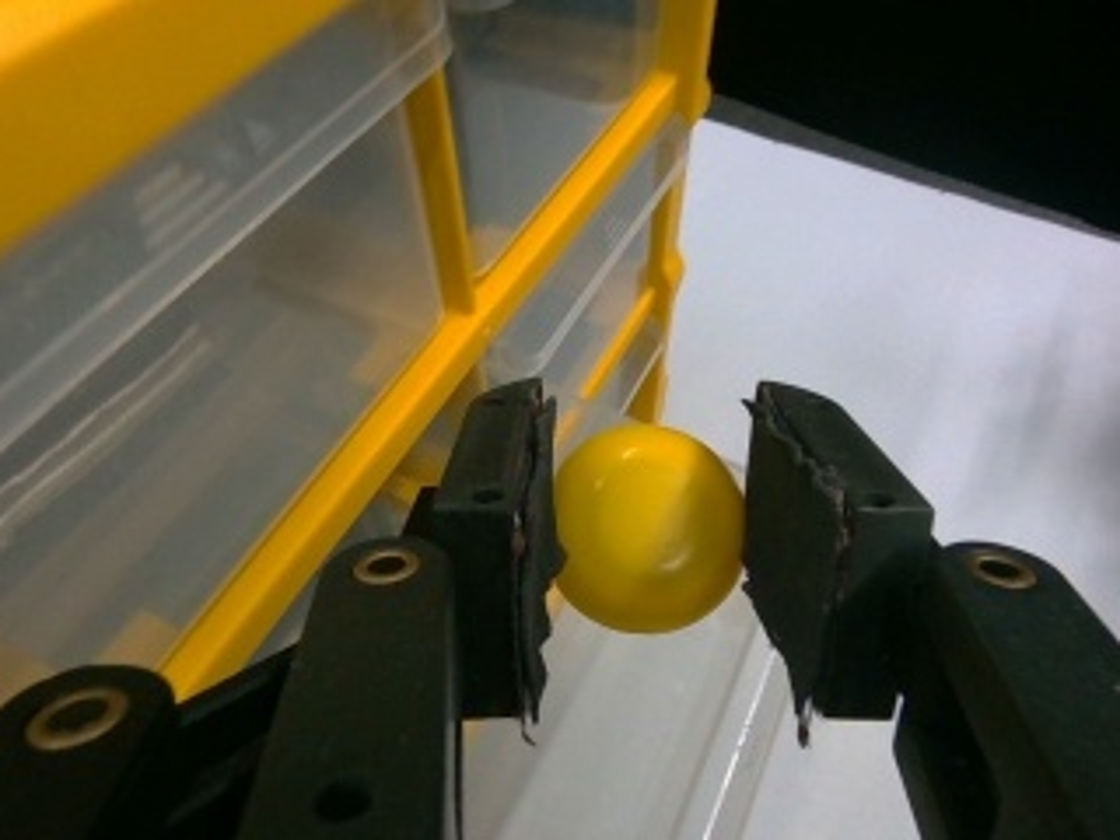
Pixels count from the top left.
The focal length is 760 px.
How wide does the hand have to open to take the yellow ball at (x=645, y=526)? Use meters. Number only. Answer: 0.022
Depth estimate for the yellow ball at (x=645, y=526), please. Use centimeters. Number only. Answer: 8.6
